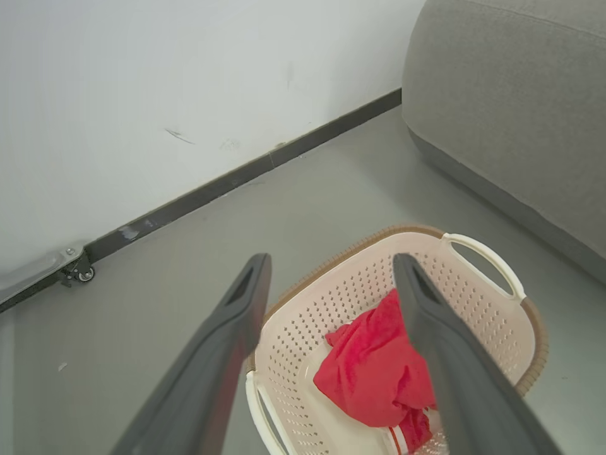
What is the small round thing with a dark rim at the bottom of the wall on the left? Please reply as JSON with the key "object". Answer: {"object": "caster wheel"}
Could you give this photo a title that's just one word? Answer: Laundry
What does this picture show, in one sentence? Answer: Two dark gripper fingers reach over a cream basket holding a crumpled red cloth, on a grey floor near a white wall and a grey upholstered piece of furniture.
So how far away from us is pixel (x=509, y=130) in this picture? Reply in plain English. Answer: The camera is separated from pixel (x=509, y=130) by 37.8 centimeters.
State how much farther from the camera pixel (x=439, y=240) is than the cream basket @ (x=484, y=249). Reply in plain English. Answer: Seen from the camera, pixel (x=439, y=240) lies further off than the cream basket @ (x=484, y=249) by about 5.3 centimeters.
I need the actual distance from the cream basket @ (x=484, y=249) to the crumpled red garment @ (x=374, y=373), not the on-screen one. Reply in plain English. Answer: Between the cream basket @ (x=484, y=249) and the crumpled red garment @ (x=374, y=373), the distance is 19.3 centimeters.
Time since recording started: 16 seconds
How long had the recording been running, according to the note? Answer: 16 seconds
